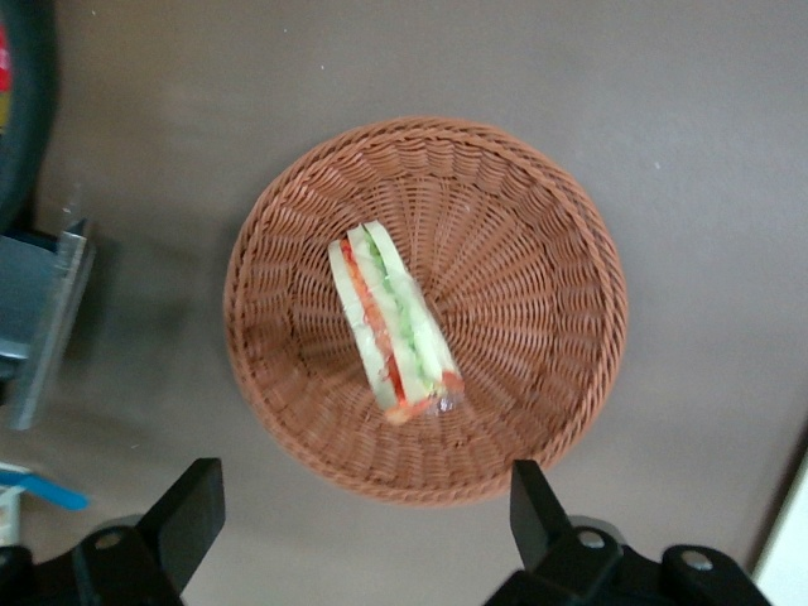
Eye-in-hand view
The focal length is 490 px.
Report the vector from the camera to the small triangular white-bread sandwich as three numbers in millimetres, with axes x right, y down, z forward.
(2, 36, 298)
